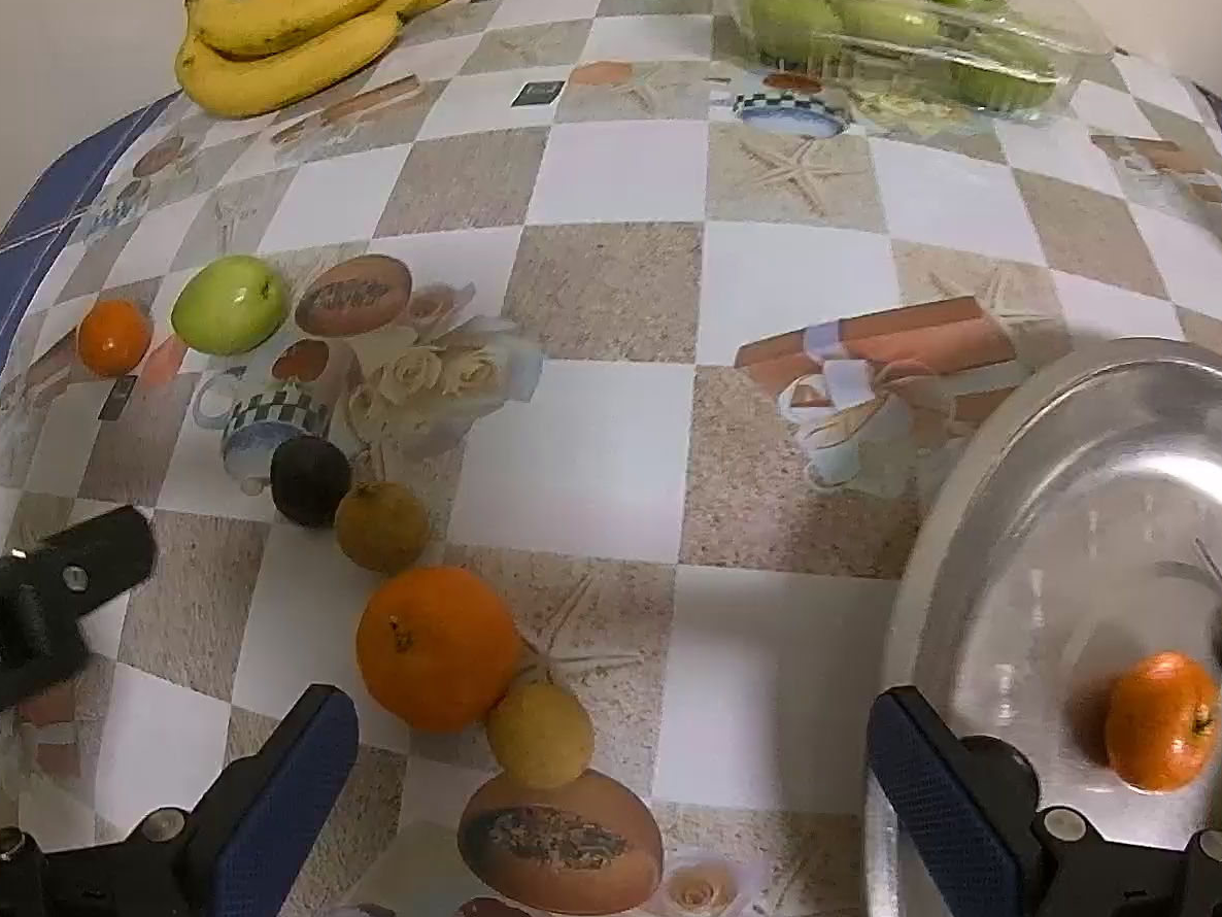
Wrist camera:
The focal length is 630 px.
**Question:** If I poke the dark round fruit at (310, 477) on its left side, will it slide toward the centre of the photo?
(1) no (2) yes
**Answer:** (2)

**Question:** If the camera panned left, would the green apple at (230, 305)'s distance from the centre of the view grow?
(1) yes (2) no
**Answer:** (2)

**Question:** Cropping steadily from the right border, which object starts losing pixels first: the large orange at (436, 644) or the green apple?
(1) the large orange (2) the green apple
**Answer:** (1)

